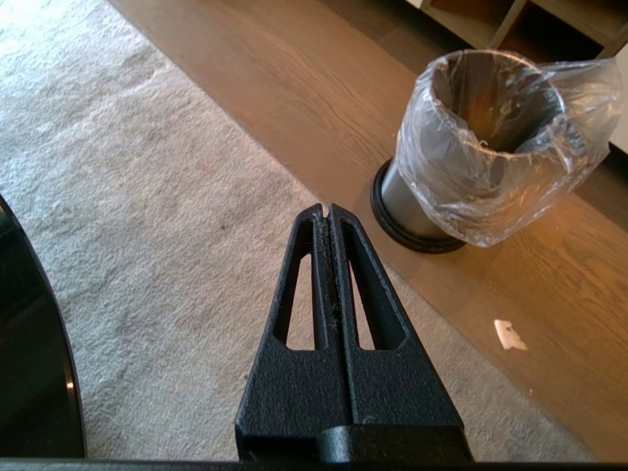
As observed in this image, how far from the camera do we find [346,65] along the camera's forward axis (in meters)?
1.06

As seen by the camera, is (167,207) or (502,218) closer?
(502,218)

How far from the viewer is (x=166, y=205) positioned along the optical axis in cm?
83.5

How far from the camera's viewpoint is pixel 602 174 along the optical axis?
3.189 ft

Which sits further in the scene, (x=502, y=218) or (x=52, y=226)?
(x=52, y=226)

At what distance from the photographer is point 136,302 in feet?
2.45

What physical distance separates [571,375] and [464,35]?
71.6 centimetres

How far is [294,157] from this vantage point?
92.2 cm

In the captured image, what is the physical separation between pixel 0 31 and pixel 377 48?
0.93m

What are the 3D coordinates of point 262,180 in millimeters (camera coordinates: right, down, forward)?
(-109, -114, 885)

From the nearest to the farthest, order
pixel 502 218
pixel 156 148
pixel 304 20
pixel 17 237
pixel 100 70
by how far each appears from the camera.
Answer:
1. pixel 17 237
2. pixel 502 218
3. pixel 156 148
4. pixel 100 70
5. pixel 304 20

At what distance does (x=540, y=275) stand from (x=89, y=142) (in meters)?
0.96

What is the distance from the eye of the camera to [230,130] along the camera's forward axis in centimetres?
93.2

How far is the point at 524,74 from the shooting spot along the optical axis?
0.66 m

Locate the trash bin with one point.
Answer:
(478, 143)

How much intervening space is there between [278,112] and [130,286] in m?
0.50

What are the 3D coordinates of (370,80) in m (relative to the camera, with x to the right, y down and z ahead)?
(0.133, -0.372, 1.041)

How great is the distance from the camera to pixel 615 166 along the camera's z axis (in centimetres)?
98.4
